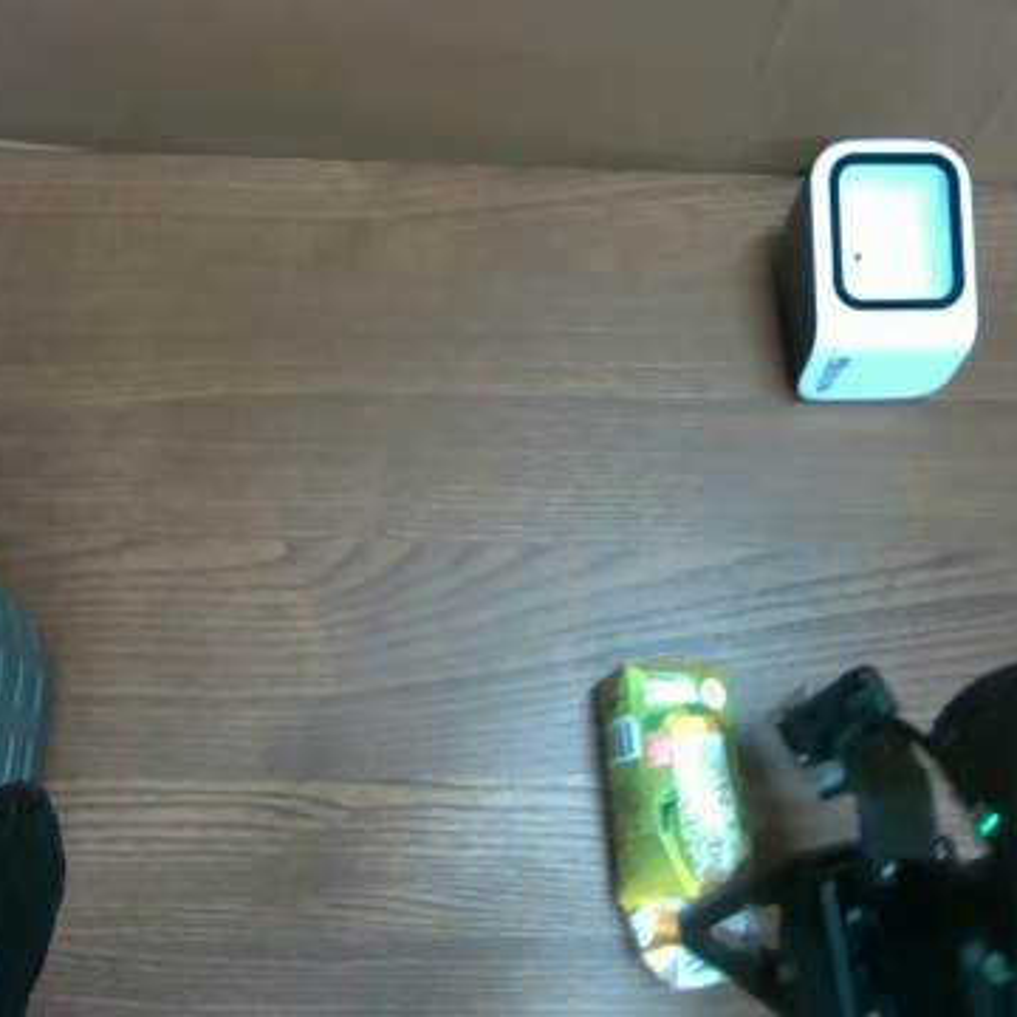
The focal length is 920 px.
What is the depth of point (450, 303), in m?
0.54
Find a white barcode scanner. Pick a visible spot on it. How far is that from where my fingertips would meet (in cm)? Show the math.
Where the fingertips would meet: at (520, 836), depth: about 9.5 cm
White barcode scanner: at (877, 244), depth: about 48.6 cm
Ahead = object depth - fingertip depth = 48.6 - 9.5 = 39.1 cm
Right of the fingertips: about 18.6 cm
Down from the fingertips: about -17.6 cm
Distance = sqrt(ahead^2 + right^2 + down^2) = sqrt(39.1^2 + 18.6^2 + (-17.6)^2) = 46.7 cm
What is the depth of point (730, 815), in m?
0.41
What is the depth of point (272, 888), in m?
0.43
